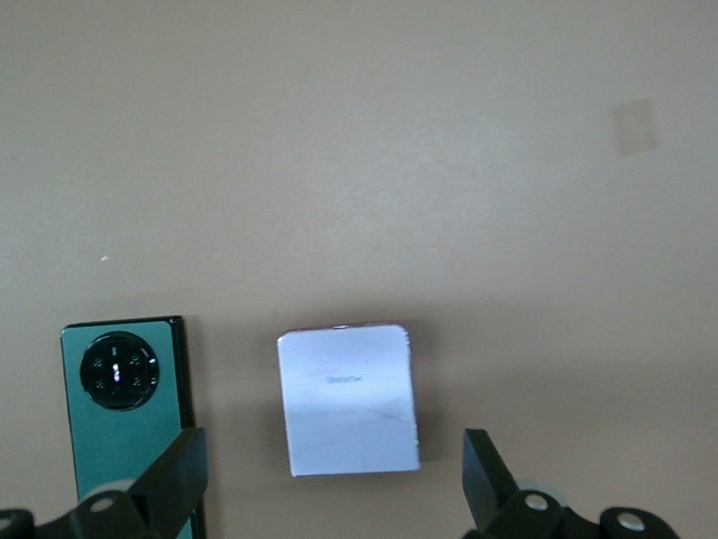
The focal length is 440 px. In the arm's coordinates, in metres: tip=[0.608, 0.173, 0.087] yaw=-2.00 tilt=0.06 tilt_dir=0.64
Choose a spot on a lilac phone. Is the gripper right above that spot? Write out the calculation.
Lilac phone: pixel (349, 400)
Where the gripper would land: (352, 374)
Error right in the picture ≈ -0.002 m
Error up in the picture ≈ -0.014 m
Picture right, in the arm's axes = (cos(yaw), sin(yaw)) = (cos(-2.00), sin(-2.00)) = (-0.416, -0.909)
Picture up, in the arm's axes = (-sin(yaw), cos(yaw)) = (0.909, -0.416)
Move = error right × picture right + error up × picture up = -0.002 × (-0.416, -0.909) + (-0.014) × (0.909, -0.416) = (-0.012, 0.008) m
New position = tip + move = (0.608, 0.173) + (-0.012, 0.008) = (0.596, 0.181) m
Distance to move = √((-0.012)² + 0.008²) = 0.014 m
Lined up (within 0.02 m)? 0.014 < 0.02, so yes
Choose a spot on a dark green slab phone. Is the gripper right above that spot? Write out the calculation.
Dark green slab phone: pixel (123, 410)
Where the gripper would land: (352, 374)
Error right in the picture ≈ -0.135 m
Error up in the picture ≈ -0.021 m
Picture right, in the arm's axes = (cos(yaw), sin(yaw)) = (cos(-2.00), sin(-2.00)) = (-0.416, -0.909)
Picture up, in the arm's axes = (-sin(yaw), cos(yaw)) = (0.909, -0.416)
Move = error right × picture right + error up × picture up = -0.135 × (-0.416, -0.909) + (-0.021) × (0.909, -0.416) = (0.037, 0.131) m
New position = tip + move = (0.608, 0.173) + (0.037, 0.131) = (0.645, 0.304) m
Distance to move = √(0.037² + 0.131²) = 0.136 m
Lined up (within 0.02 m)? 0.136 ≥ 0.02, so no
